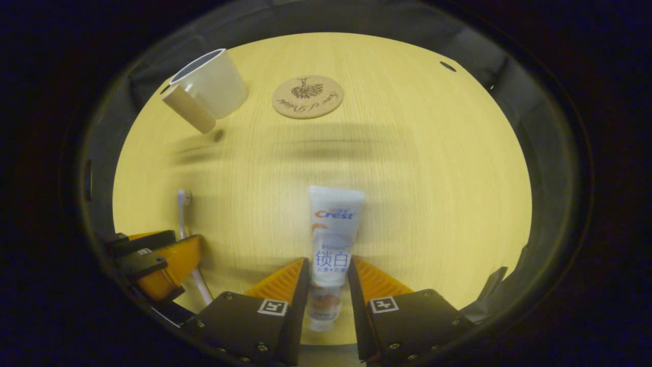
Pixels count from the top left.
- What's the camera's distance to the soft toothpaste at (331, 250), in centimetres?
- 13.0 centimetres
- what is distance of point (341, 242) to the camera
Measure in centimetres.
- 12.9 centimetres
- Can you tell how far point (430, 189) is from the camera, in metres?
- 0.167 metres
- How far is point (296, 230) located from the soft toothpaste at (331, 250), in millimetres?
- 50 millimetres
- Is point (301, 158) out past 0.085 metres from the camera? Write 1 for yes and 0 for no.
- 1
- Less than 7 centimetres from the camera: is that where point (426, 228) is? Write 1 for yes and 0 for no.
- 0
